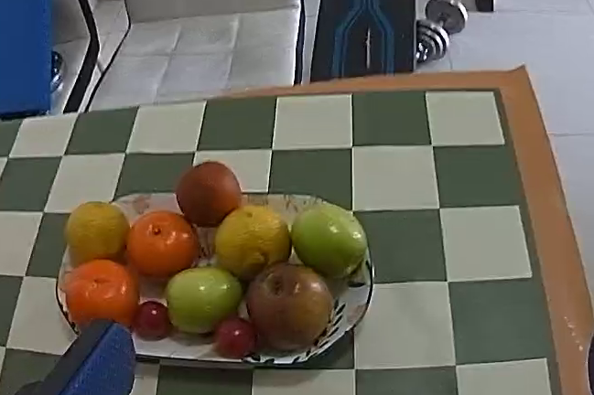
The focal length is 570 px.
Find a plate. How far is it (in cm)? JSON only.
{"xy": [351, 292], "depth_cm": 43.6}
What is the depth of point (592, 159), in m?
1.433
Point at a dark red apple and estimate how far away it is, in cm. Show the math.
Location: (289, 304)
Opposite edges: (269, 268), (312, 342)
Size in the image = √((312 − 269)² + (342 − 268)²) = 86 px
Actual size ≈ 6.2 cm
Depth = focal length × actual size ÷ size in the image = 570 × 6.2 ÷ 86 = 41.1 cm
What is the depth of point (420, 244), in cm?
48.2
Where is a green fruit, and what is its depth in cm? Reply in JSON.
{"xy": [203, 295], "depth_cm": 40.1}
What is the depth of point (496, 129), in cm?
56.2
